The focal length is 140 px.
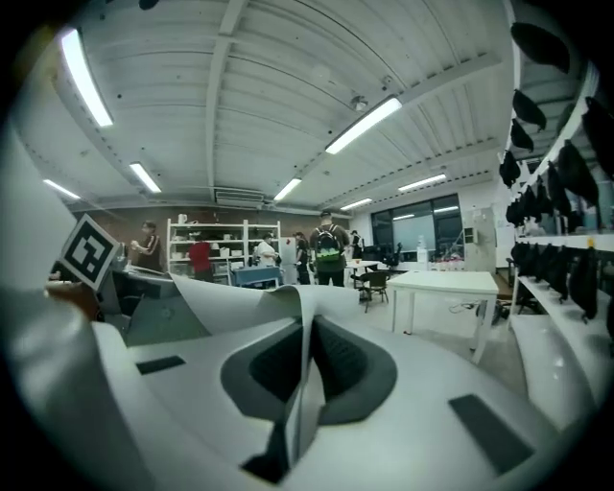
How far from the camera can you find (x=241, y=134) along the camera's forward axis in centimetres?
180.6

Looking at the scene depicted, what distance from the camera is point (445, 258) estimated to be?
3684 millimetres

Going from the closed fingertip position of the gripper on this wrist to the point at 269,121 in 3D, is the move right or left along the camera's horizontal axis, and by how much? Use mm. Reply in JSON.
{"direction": "left", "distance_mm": 609}

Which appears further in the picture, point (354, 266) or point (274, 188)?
point (274, 188)

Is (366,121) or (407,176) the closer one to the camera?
(366,121)

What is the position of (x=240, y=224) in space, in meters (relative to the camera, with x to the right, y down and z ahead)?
(-1.965, -0.564, 3.698)

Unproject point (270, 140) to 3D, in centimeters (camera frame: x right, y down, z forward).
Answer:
(-70.6, -175.3, 206.1)

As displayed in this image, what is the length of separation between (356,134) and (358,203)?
3186mm

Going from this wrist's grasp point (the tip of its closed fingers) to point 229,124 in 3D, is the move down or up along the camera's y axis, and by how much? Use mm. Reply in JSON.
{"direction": "up", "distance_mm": 1793}

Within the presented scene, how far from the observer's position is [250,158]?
247.9cm

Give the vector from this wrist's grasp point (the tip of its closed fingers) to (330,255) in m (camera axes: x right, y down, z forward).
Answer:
(0.249, 0.082, 1.818)

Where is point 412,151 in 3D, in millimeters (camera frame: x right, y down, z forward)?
(2020, -1921, 2295)

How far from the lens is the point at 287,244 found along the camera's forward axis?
4.566 m

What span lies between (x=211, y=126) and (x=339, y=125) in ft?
5.888

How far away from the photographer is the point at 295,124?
5.779ft

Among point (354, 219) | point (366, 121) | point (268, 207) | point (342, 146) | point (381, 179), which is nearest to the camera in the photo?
point (366, 121)

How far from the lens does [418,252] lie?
4.178m

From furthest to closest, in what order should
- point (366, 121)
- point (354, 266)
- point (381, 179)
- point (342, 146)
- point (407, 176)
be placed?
point (381, 179) > point (407, 176) > point (354, 266) > point (342, 146) > point (366, 121)

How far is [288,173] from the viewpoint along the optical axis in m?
3.224

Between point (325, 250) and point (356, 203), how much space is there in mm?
3351

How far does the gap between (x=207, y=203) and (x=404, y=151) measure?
507.2cm

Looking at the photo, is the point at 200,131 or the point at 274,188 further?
the point at 274,188

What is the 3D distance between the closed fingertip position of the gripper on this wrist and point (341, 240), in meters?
2.014

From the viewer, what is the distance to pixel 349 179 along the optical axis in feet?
12.152

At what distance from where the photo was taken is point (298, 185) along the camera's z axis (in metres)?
3.930

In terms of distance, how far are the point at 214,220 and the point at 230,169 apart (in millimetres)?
1667

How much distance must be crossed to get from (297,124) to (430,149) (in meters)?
2.613
